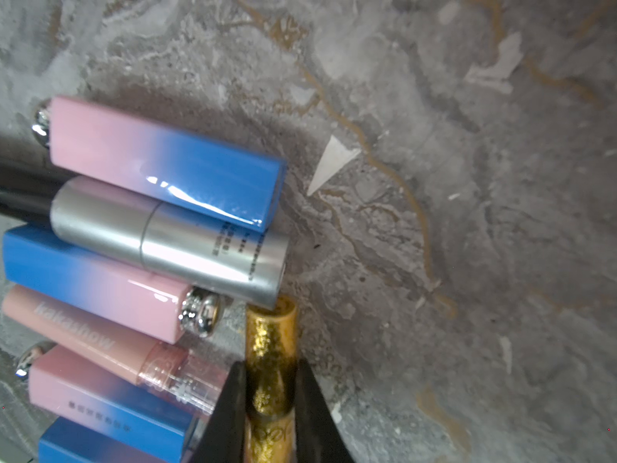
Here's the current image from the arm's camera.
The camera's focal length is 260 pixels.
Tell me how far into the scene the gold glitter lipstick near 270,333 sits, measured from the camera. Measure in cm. about 8.0 cm
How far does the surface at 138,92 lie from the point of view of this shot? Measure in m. about 0.081 m
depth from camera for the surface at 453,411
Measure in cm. about 10.5 cm
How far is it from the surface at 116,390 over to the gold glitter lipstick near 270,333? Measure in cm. about 7.1 cm
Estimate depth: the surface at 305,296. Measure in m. about 0.096 m
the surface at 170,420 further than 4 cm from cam yep
